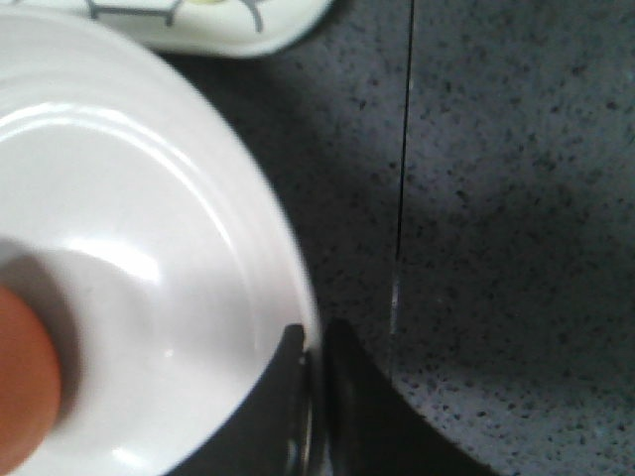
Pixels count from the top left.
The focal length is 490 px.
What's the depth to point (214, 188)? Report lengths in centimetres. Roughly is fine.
15 cm
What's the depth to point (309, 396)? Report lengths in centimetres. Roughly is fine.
9 cm
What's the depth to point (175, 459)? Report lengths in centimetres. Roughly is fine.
16 cm
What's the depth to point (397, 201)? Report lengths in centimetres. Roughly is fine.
16 cm
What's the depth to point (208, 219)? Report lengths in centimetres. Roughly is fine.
15 cm
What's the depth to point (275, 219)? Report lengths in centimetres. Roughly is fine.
14 cm
